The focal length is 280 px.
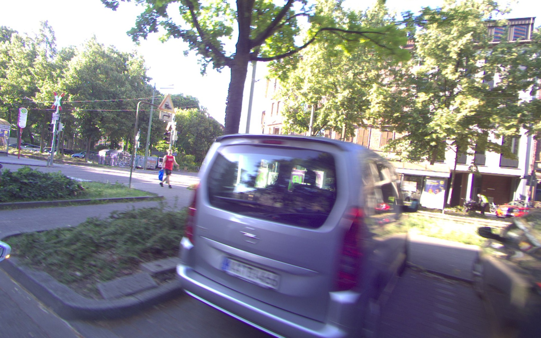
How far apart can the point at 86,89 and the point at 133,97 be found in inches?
185

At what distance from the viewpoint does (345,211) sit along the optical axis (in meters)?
1.92

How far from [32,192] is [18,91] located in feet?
133

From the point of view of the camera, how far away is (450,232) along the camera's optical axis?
317 inches

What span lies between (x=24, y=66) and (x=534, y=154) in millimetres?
59063

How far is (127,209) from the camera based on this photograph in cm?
725

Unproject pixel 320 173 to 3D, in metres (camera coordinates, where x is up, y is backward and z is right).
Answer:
(0.02, -2.03, 0.36)

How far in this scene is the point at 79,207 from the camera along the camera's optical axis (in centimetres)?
694

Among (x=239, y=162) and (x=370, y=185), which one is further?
(x=239, y=162)

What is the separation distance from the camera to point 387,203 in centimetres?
250

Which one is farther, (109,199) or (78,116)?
(78,116)

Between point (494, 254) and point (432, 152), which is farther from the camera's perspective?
point (432, 152)

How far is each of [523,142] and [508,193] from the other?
5.55 metres

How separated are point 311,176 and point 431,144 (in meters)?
19.8

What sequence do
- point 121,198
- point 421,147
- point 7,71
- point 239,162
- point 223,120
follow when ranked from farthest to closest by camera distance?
1. point 7,71
2. point 421,147
3. point 121,198
4. point 223,120
5. point 239,162

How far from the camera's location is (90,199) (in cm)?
757

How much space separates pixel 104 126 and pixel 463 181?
41.8 m

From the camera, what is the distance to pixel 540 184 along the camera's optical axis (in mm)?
31080

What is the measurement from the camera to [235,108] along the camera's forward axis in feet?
19.0

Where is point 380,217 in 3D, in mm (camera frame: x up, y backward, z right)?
(-317, -2265, 889)

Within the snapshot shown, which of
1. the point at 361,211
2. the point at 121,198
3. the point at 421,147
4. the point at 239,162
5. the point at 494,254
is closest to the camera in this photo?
the point at 361,211

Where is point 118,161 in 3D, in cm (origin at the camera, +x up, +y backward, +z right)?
(156, -2930, -1613)

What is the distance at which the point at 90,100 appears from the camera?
3176 centimetres
